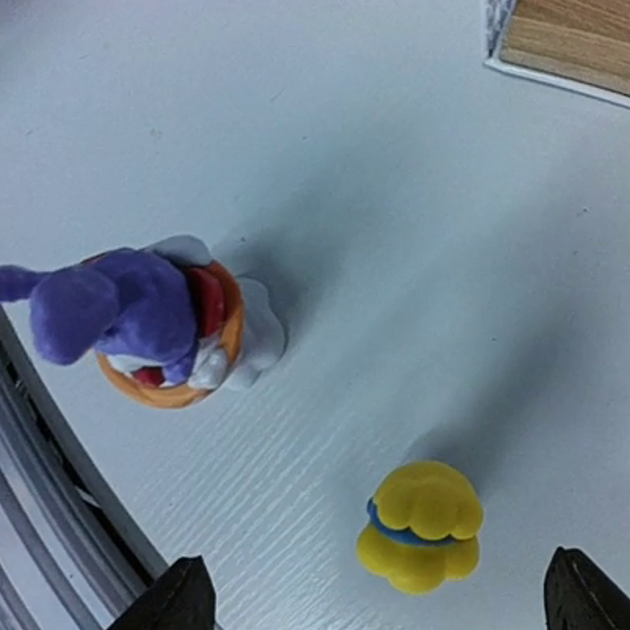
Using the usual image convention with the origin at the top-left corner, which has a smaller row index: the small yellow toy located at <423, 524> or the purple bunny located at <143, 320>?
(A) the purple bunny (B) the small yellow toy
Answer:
(A) the purple bunny
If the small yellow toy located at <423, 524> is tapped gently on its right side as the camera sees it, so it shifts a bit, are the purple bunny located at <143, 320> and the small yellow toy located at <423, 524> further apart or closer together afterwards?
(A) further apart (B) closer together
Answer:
(B) closer together
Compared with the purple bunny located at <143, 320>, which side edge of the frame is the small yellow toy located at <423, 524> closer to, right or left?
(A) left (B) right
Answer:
(B) right
